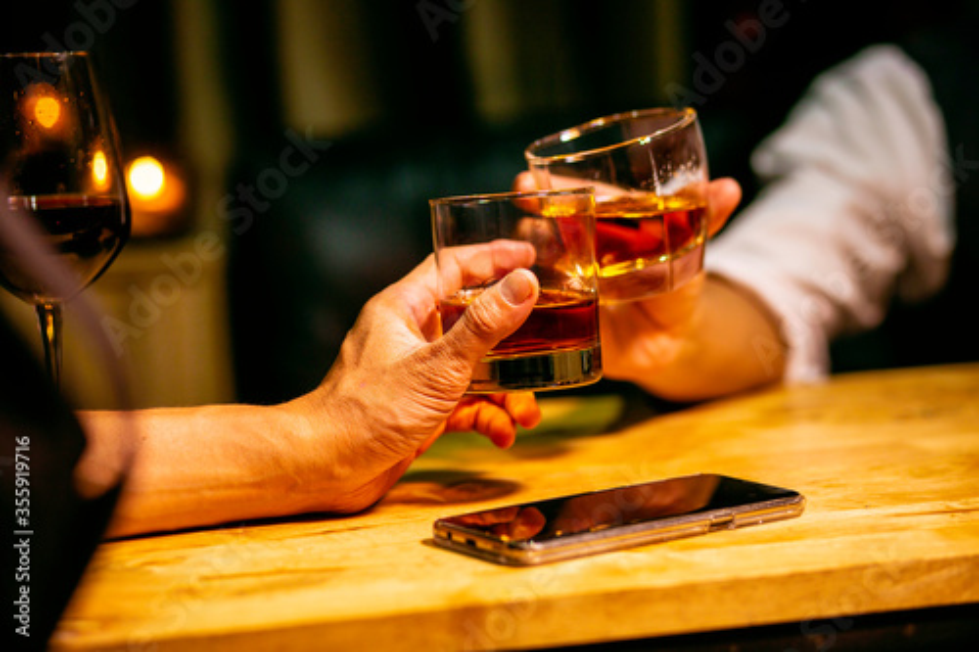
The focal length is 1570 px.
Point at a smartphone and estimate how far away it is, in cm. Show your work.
Pixel: (613, 517)
Edge pixels: (437, 541), (801, 498)
Apparent size = sqrt((801 - 437)**2 + (541 - 498)**2) = 367 px
Physical size ~ 15.4 cm
Depth = focal length * physical size / apparent size = 1570 * 15.4 / 367 = 65.9 cm
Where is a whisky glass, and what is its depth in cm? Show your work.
Pixel: (557, 271)
Edge pixels: (494, 194), (562, 386)
Apparent size = sqrt((562 - 494)**2 + (386 - 194)**2) = 204 px
Physical size ~ 9.1 cm
Depth = focal length * physical size / apparent size = 1570 * 9.1 / 204 = 70.0 cm
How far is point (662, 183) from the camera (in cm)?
78.9
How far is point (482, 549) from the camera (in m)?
0.644
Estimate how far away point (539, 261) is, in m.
0.704
